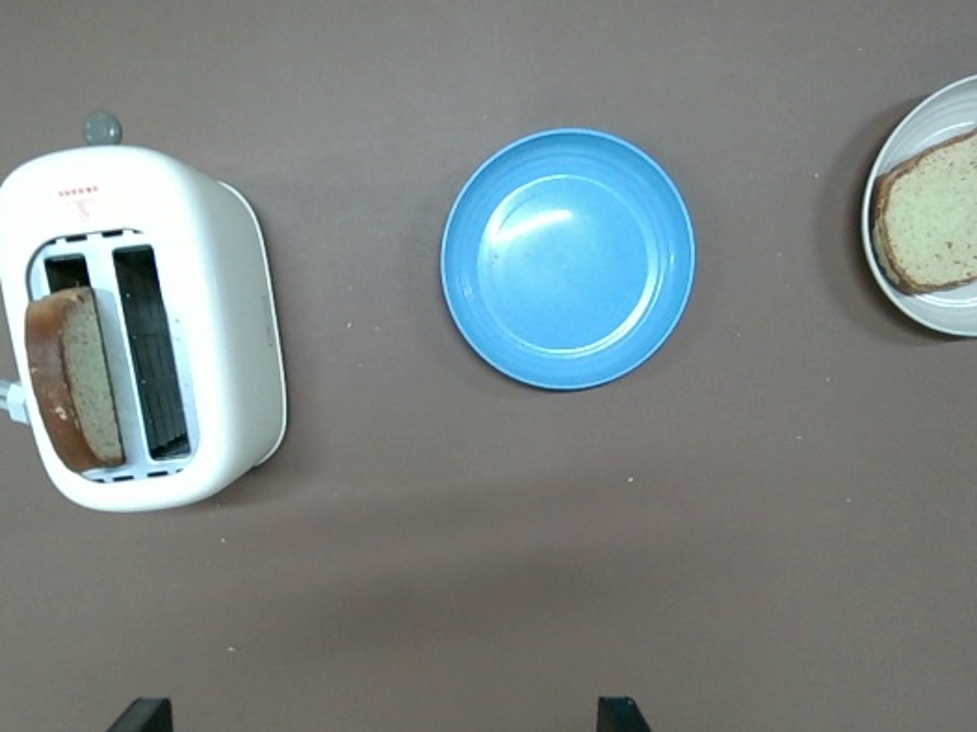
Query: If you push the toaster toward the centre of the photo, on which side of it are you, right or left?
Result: Left.
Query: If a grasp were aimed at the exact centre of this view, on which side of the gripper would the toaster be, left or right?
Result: Left.
